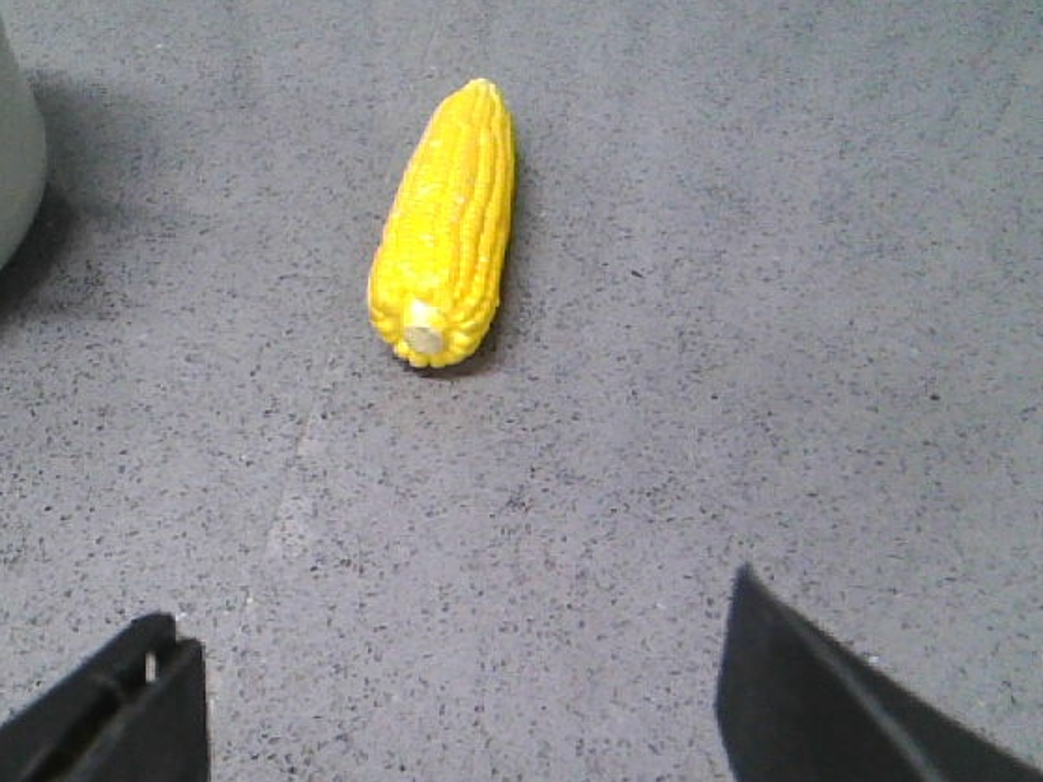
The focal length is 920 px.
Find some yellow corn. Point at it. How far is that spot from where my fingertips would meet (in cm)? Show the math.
Where the fingertips would meet: at (462, 672), depth ≈ 11.7 cm
Yellow corn: at (438, 259), depth ≈ 34.4 cm
Ahead = object depth - fingertip depth = 34.4 - 11.7 = 22.7 cm
Right of the fingertips ≈ -0.3 cm
Down from the fingertips ≈ -9.2 cm
Straight-line distance = sqrt(ahead^2 + right^2 + down^2) = sqrt(22.7^2 + (-0.3)^2 + (-9.2)^2) = 24.5 cm
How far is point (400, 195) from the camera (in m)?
0.380
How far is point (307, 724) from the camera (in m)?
0.278
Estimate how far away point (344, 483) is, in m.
0.335
